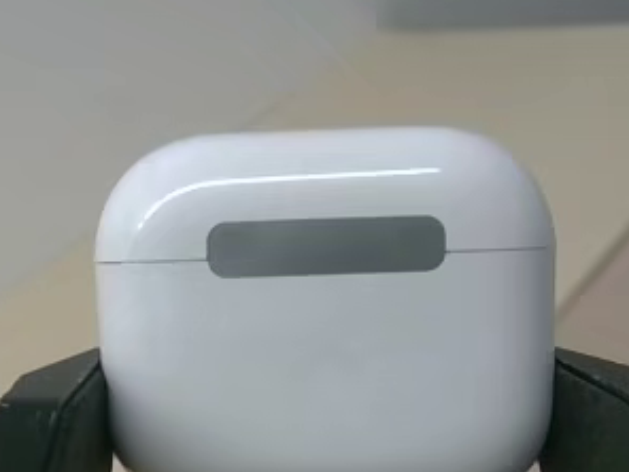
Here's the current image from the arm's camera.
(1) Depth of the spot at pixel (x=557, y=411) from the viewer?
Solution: It's about 94 mm away.
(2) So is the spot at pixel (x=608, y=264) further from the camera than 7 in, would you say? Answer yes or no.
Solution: yes
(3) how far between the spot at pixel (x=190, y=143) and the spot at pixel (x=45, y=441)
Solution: Roughly 36 mm in a straight line.
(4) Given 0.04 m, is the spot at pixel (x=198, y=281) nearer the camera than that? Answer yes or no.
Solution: no
